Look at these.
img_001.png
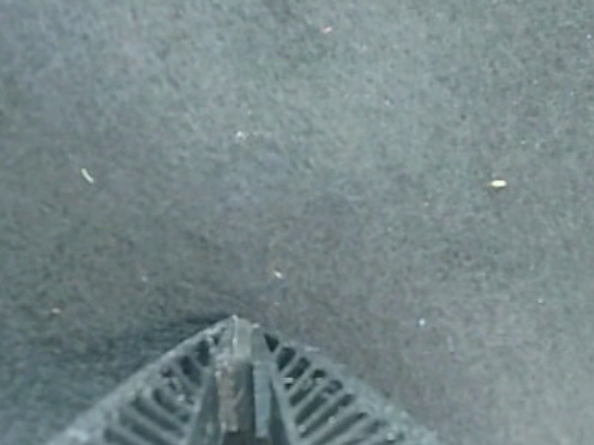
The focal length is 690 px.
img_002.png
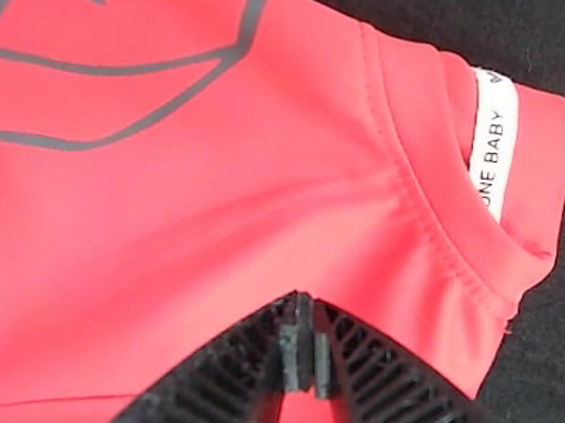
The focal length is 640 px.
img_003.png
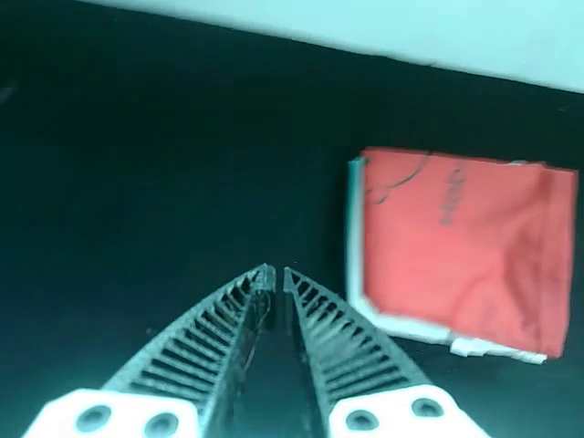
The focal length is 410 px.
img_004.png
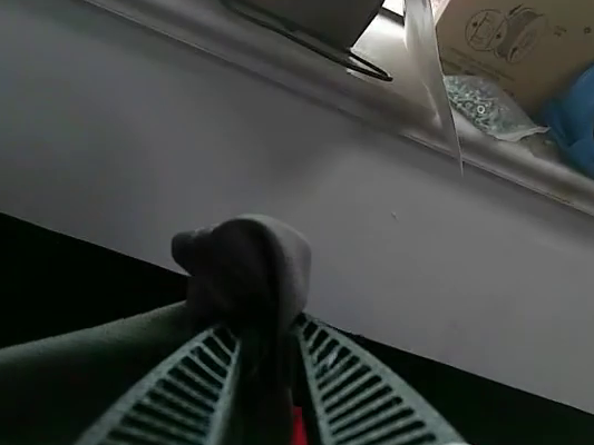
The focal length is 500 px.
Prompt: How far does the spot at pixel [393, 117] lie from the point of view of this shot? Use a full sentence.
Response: Measured from the camera, the spot at pixel [393, 117] is 37.8 cm away.

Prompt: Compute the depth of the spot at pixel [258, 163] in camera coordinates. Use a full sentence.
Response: The spot at pixel [258, 163] has a depth from the camera of 41.7 cm.

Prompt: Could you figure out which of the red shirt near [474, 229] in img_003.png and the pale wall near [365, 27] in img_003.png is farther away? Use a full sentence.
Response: In terms of distance to the camera, between the red shirt near [474, 229] in img_003.png and the pale wall near [365, 27] in img_003.png the larger belongs to the pale wall.

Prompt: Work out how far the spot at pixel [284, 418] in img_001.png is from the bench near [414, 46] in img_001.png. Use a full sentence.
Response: A string stretched from the spot at pixel [284, 418] in img_001.png to the bench near [414, 46] in img_001.png would measure 7.3 cm.

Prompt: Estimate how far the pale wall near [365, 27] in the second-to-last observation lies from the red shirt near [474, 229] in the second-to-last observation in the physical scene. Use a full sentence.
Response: Measured point to point, the red shirt near [474, 229] in the second-to-last observation and the pale wall near [365, 27] in the second-to-last observation are 21.9 cm apart.

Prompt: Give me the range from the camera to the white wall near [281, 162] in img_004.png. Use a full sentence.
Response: The depth of the white wall near [281, 162] in img_004.png is 41.4 cm.

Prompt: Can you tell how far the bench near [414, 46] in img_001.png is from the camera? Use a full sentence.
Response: The bench near [414, 46] in img_001.png appears at a camera distance of 13.3 cm.

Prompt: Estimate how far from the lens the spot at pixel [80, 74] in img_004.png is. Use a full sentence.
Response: The picture puts the spot at pixel [80, 74] in img_004.png at a depth of 38.6 cm.

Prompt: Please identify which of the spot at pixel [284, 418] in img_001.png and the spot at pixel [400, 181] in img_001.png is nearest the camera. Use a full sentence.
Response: In the depth comparison of the spot at pixel [284, 418] in img_001.png and the spot at pixel [400, 181] in img_001.png, the closer one is the spot at pixel [284, 418] in img_001.png.

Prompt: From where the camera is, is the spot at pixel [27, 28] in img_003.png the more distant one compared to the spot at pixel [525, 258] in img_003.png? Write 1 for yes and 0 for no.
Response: 1

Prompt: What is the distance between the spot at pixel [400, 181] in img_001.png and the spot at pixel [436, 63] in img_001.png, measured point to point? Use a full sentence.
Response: The real-world distance between the spot at pixel [400, 181] in img_001.png and the spot at pixel [436, 63] in img_001.png is approximately 2.4 cm.

